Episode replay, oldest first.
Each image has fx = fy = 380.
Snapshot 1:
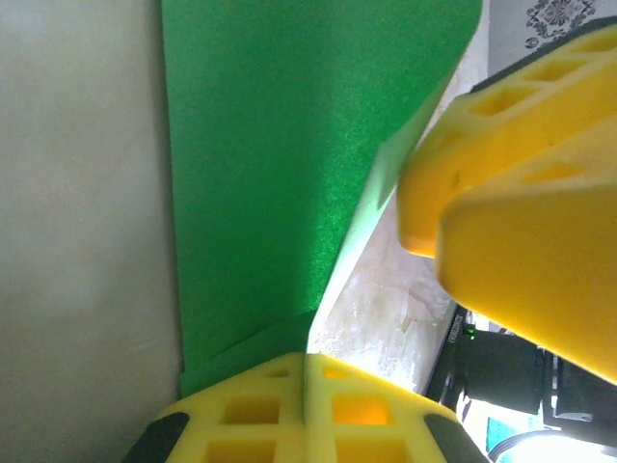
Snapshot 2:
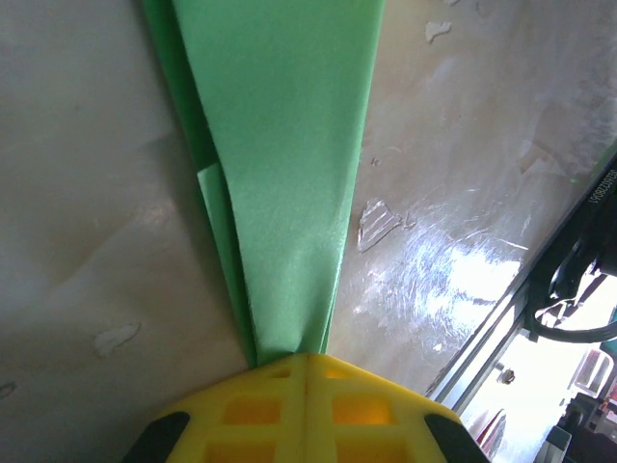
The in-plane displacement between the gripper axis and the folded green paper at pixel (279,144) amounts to 0 cm to the left and 6 cm up.
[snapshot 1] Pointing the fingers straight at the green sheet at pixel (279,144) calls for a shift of 1 cm to the left and 5 cm up.
